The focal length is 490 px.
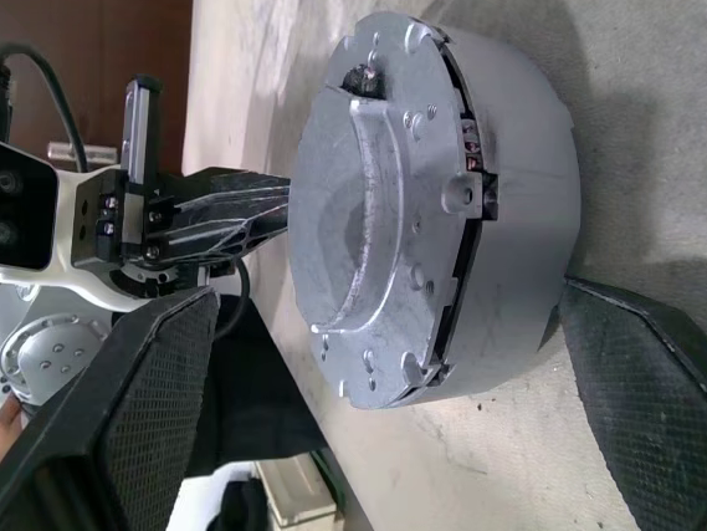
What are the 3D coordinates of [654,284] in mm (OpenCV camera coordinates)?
(56, 3, 92)

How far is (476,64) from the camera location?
0.09 metres

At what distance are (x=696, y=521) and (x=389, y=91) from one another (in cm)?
8.6

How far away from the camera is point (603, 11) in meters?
0.10

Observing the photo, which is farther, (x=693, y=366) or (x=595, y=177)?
(x=595, y=177)

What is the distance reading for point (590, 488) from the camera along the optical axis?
0.10 m

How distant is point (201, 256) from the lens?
0.18 meters

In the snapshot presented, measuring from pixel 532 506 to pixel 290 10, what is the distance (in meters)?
0.25

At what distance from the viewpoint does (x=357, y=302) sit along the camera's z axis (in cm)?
10.1

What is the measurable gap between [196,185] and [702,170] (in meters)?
0.15

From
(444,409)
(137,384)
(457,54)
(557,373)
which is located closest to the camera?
(137,384)

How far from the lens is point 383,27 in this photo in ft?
0.35

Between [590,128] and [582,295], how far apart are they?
0.04m

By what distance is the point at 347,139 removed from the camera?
10.4cm

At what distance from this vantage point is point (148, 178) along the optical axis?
18.2 centimetres

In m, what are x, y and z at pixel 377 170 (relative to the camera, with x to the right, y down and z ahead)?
(0.005, -0.018, 0.094)

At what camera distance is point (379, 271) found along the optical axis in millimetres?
96

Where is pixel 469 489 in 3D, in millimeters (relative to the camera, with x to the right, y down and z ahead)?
(32, 62, 138)

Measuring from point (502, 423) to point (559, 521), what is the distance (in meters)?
0.02

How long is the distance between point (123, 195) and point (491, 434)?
0.15 m

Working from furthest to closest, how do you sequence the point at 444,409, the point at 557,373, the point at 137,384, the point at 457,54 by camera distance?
the point at 444,409 → the point at 557,373 → the point at 457,54 → the point at 137,384

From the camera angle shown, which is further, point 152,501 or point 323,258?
point 323,258

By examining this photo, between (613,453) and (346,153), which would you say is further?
(346,153)
